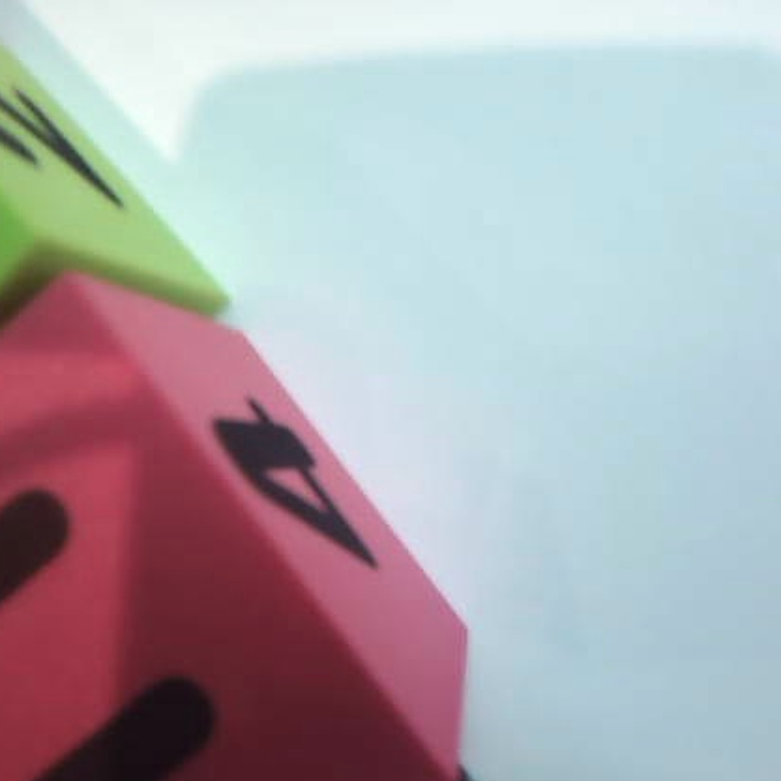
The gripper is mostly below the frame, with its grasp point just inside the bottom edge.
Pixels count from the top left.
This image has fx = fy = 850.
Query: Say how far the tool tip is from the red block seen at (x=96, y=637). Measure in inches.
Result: Approx. 1.3 in
